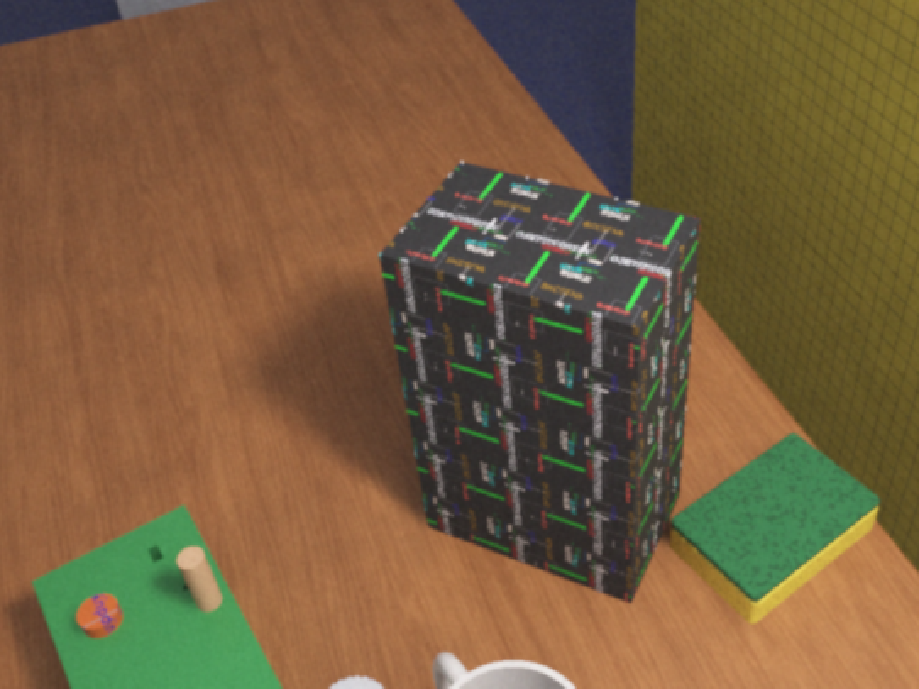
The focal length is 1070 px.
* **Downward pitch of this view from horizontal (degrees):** 44
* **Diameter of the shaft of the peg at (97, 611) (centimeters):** 2.2
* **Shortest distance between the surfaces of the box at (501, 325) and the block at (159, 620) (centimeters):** 12.8
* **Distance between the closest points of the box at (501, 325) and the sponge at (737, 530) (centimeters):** 0.7
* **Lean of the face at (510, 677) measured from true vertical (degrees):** 0
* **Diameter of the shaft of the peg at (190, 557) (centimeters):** 1.4
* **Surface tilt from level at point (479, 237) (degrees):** 0
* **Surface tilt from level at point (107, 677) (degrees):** 0
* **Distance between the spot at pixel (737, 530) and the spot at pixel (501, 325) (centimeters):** 22.3
